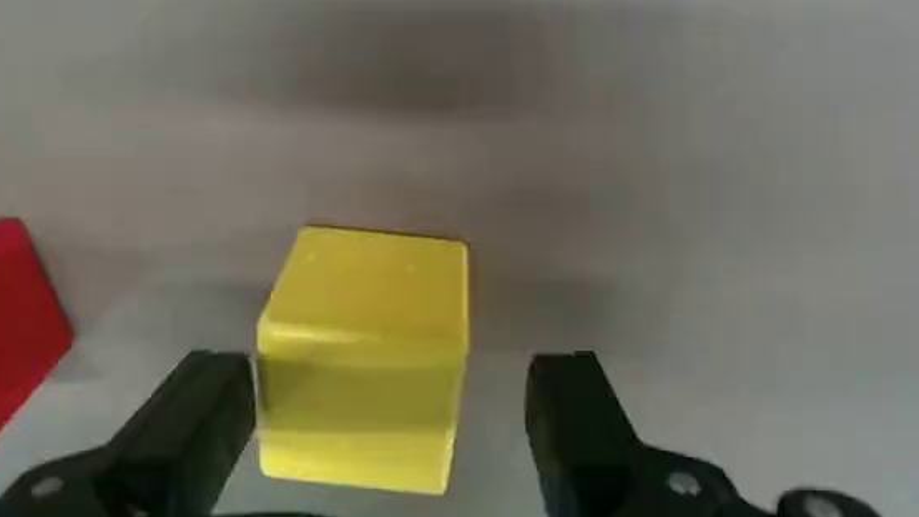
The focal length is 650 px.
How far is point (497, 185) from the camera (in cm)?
18.4
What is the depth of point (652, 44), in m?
0.167
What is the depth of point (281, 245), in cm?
19.4
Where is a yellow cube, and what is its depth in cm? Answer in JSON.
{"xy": [361, 328], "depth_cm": 14.8}
